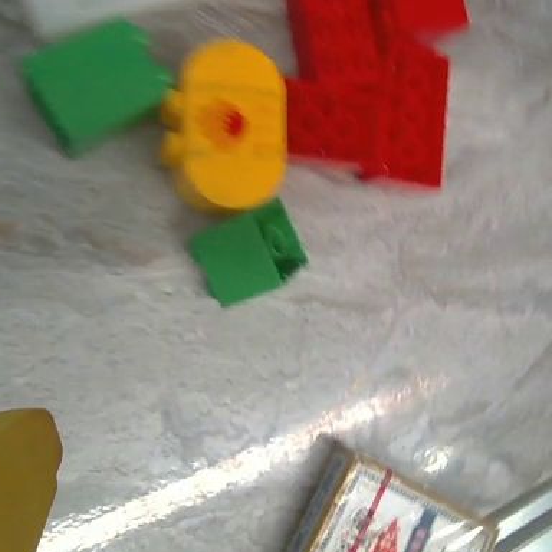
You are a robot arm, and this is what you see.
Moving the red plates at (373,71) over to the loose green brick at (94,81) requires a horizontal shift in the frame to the left.
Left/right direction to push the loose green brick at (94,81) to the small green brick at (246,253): right.
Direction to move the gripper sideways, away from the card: left.
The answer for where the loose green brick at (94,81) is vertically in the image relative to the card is up.
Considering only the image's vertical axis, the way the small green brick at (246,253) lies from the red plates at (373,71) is down.
